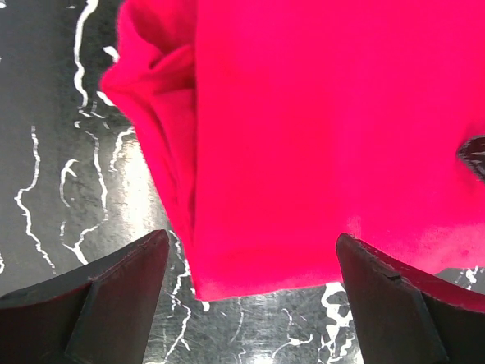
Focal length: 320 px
Query: Does the crimson t-shirt @ <322, 148> appear on the left or right relative to the tool tip? Answer in a sentence.
Result: Compared with the jaws, the crimson t-shirt @ <322, 148> is off to the right.
Query: Teleop check — nudging the hand 10 centimeters forward, would it still be short of the crimson t-shirt @ <322, 148>? Yes or no?
Result: No.
